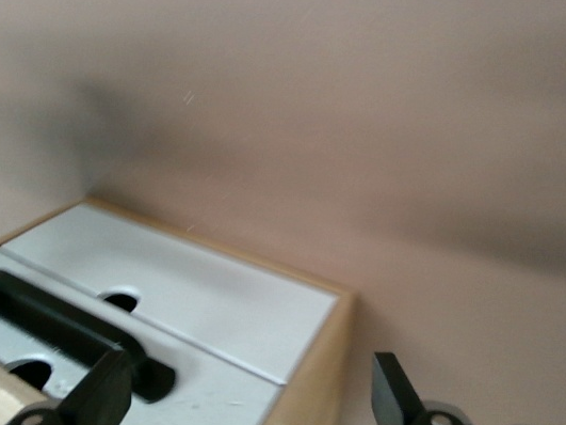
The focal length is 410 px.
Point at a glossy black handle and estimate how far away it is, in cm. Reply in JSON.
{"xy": [22, 304], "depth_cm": 31.2}
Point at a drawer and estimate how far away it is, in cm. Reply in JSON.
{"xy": [253, 316], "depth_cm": 31.5}
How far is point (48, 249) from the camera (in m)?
0.375
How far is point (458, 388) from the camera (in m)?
0.346
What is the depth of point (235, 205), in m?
0.364
